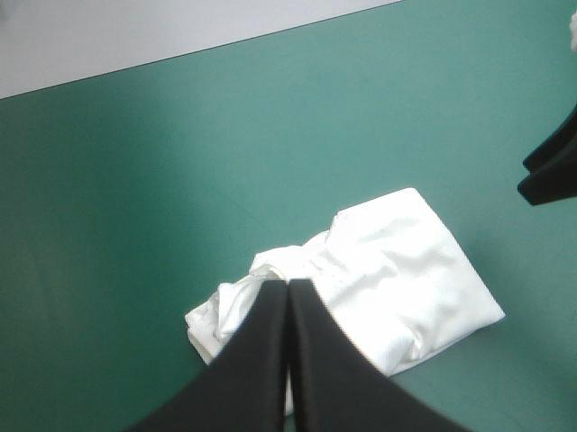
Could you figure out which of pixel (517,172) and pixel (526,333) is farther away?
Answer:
pixel (517,172)
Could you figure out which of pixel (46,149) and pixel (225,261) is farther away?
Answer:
pixel (46,149)
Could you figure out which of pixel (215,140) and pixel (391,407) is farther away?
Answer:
pixel (215,140)
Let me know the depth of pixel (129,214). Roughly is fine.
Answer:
The camera is 50 cm from pixel (129,214).
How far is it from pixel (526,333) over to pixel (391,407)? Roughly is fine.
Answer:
Straight line: 44 cm.
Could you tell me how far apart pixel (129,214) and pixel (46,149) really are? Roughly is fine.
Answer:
I'd say 15 cm.
